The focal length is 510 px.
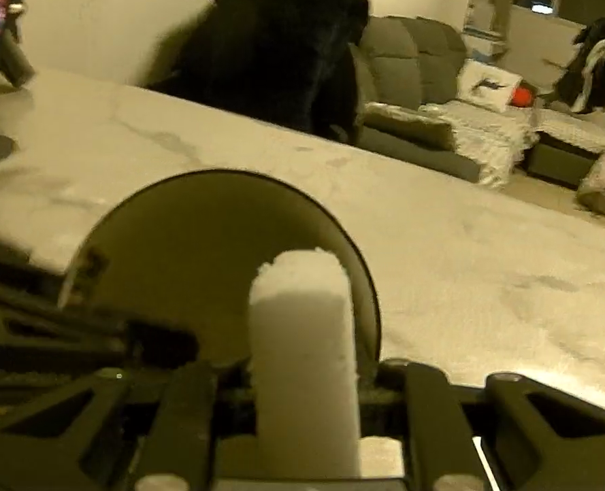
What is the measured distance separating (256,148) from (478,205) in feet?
0.798

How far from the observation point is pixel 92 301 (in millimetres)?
170

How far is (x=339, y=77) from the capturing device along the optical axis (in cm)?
120.5

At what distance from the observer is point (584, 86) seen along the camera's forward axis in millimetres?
3625

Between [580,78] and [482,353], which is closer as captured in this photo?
[482,353]

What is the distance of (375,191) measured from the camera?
0.486 m

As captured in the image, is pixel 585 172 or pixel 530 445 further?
pixel 585 172

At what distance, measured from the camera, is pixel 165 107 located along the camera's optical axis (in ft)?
2.098

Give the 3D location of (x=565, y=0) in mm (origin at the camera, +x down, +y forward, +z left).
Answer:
(-2539, 4362, -2750)

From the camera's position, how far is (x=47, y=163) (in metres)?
0.435

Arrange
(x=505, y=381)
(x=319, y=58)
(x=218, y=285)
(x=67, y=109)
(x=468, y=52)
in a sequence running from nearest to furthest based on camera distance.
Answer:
(x=505, y=381) → (x=218, y=285) → (x=67, y=109) → (x=319, y=58) → (x=468, y=52)

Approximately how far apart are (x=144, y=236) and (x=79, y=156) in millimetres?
338

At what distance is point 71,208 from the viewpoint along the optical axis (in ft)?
1.213

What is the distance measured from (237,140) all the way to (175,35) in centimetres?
93.1

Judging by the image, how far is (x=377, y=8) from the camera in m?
2.498

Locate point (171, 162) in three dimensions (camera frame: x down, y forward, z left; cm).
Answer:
(-7.9, 47.8, 12.7)

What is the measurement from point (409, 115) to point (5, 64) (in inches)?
43.62

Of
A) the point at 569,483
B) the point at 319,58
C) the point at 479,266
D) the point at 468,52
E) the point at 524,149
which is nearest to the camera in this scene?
the point at 569,483

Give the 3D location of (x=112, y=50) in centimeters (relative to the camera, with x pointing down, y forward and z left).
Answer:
(-47.9, 113.7, 47.4)

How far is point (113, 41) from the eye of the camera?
112.7 cm

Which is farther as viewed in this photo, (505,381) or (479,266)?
(479,266)

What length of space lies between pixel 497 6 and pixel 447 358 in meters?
5.282

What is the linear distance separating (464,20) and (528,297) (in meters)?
4.362
